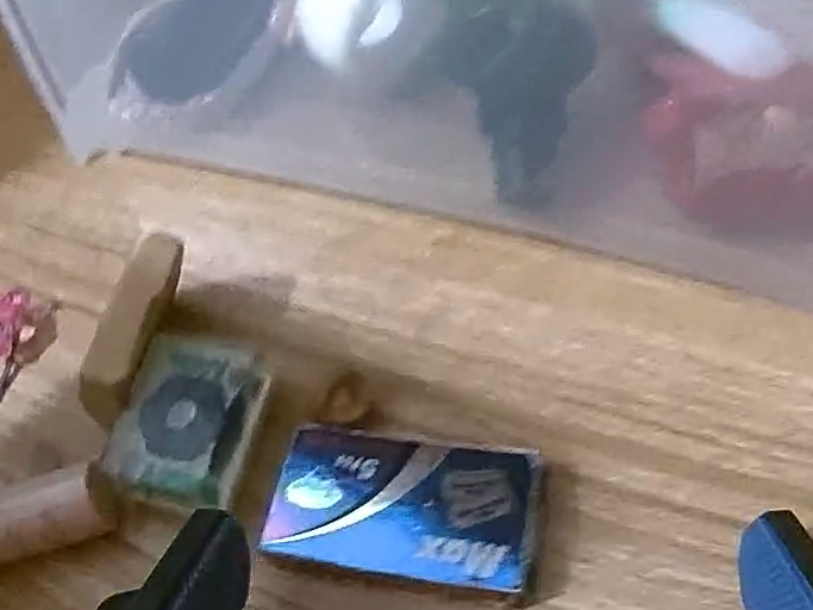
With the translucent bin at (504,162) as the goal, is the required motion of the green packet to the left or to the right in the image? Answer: Right
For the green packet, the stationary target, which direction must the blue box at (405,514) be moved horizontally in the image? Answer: Left
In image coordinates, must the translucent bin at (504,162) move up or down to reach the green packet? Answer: Down
